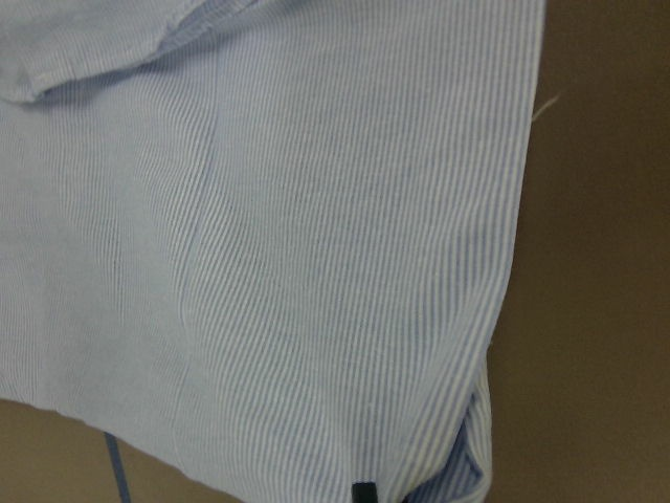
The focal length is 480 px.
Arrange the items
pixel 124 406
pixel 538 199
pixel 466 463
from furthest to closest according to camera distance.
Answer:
pixel 124 406, pixel 538 199, pixel 466 463

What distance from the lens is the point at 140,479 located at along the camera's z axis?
0.296m

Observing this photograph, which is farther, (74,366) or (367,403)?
(74,366)

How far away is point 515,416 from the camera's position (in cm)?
23.3

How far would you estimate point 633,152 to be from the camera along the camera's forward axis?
7.73 inches

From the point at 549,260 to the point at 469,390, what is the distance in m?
0.070

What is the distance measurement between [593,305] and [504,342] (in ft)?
0.137

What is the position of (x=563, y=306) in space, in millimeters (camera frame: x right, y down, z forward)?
(101, 25, 216)

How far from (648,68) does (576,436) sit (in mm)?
162

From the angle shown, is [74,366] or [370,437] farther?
[74,366]

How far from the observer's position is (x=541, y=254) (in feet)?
0.706

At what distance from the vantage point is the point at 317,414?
0.233 meters

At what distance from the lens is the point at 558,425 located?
0.226 meters

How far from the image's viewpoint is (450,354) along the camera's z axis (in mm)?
202

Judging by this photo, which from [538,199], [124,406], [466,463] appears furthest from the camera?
[124,406]

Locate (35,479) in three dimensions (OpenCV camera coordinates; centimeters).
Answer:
(-21.3, 16.2, 34.0)

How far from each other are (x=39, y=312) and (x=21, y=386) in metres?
0.054

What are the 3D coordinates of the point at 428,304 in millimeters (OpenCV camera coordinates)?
(41, 24, 217)

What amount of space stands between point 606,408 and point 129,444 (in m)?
0.263

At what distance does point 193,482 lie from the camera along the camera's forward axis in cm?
27.6

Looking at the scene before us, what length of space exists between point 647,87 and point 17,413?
1.335 ft

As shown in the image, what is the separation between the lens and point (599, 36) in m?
0.194

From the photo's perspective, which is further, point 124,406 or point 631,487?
point 124,406
